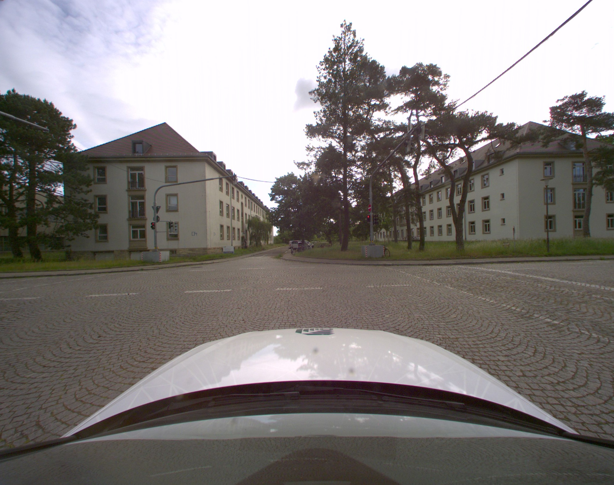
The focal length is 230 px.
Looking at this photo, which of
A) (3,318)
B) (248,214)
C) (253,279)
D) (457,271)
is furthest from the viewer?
(248,214)

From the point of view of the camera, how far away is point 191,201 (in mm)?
28114

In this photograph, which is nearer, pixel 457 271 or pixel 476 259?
pixel 457 271

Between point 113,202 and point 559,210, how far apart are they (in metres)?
56.3

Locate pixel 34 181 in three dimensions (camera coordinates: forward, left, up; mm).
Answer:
(23452, 28267, 6033)

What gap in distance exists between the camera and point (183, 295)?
22.7ft

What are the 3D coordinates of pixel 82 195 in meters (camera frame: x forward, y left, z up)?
(27.60, 27.51, 5.42)

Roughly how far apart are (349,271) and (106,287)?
983 cm

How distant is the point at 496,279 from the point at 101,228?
127 ft

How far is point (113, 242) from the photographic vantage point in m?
27.7

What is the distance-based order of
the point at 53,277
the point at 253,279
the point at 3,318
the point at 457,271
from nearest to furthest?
the point at 3,318, the point at 253,279, the point at 457,271, the point at 53,277

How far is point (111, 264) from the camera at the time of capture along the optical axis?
55.7 ft

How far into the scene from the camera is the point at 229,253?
27.2 meters

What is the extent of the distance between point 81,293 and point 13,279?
965 centimetres

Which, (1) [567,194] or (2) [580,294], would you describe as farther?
(1) [567,194]

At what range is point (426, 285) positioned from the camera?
756 cm

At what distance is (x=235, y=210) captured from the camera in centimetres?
4088

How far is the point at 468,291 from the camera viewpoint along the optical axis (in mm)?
6644

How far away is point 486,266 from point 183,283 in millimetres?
14857

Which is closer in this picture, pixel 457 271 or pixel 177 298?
pixel 177 298

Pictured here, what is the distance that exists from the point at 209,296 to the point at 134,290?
3.34 metres

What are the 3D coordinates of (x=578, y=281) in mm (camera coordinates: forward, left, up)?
(7746, -9016, -1341)

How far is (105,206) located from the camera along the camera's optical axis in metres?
27.7
